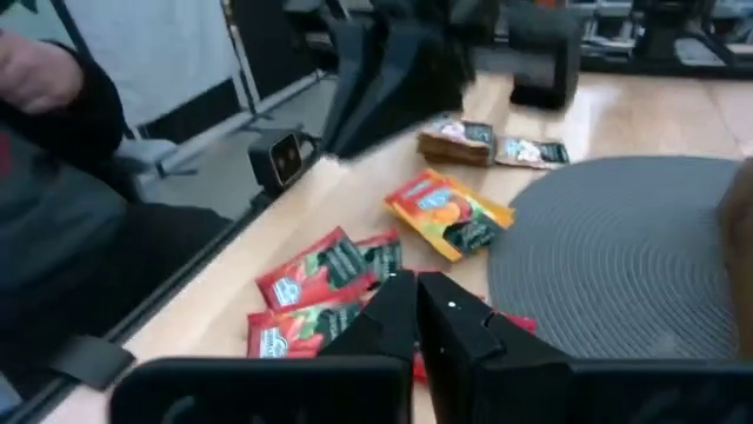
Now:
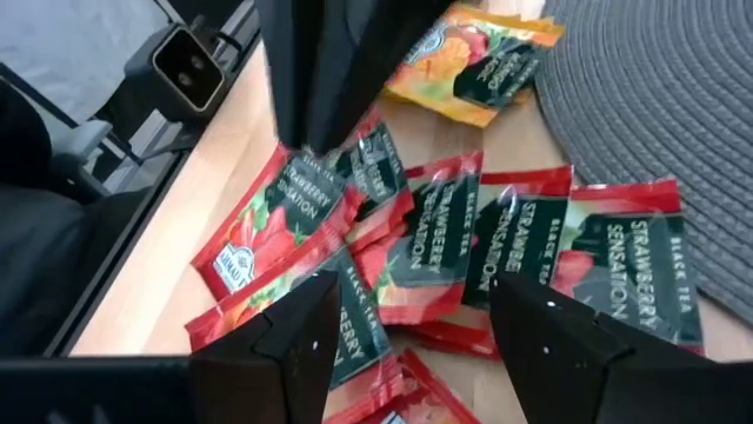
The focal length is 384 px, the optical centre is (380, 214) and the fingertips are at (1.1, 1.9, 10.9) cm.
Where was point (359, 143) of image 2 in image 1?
[382, 245]
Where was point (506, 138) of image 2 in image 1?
[463, 272]
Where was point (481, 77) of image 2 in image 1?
[461, 231]
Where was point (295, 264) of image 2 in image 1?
[325, 301]
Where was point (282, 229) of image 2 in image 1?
[323, 279]
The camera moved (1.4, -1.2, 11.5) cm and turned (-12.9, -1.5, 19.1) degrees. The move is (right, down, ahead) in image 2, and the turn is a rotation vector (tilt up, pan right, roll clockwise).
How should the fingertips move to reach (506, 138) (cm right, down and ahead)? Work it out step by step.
Match in image 1: (463, 272)
Lens distortion: small
Without the rotation = (463, 272) rotated by (12.9, 1.5, -19.1) degrees = (474, 155)
Parallax in x = 474 − 506 = -32 px
Pixels from centre = 474 − 380 = 94 px
Depth = (focal length × move right − pixels from centre × move ahead) / parallax = (384 × 1.4 − 94 × 11.5) / (-32) = (537.6 − 1081) / (-32) = -543.4 / (-32) = 17.0 cm
Right of the camera = (x − centre x) × depth / focal length = (506 − 380) × 17.0 / 384 = 5.6 cm
Down from the camera = (y − centre y) × depth / focal length = (138 − 214) × 17.0 / 384 = -3.4 cm
From the fingertips = (right, down, depth) − fingertips = (5.6, -3.4, 17.0) − (1.1, 1.9, 10.9) = (4.5, -5.3, 6.1) cm
Between the fingers? no
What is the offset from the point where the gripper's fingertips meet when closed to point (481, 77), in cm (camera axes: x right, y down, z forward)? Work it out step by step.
Match in image 1: (461, 231)
Lens distortion: small
Without the rotation = (461, 231) rotated by (12.9, 1.5, -19.1) degrees = (460, 115)
Parallax in y = 115 − 77 = 38 px
Pixels from centre = 115 − 214 = -99 px
Depth = (focal length × move down − pixels from centre × move ahead) / parallax = (384 × (-1.2) − (-99) × 11.5) / 38 = (-460.8 − (-1138.5)) / 38 = 677.7 / 38 = 17.8 cm
Right of the camera = (x − centre x) × depth / focal length = (481 − 380) × 17.8 / 384 = 4.7 cm
Down from the camera = (y − centre y) × depth / focal length = (77 − 214) × 17.8 / 384 = -6.4 cm
From the fingertips = (right, down, depth) − fingertips = (4.7, -6.4, 17.8) − (1.1, 1.9, 10.9) = (3.6, -8.3, 6.9) cm
Between the fingers? no
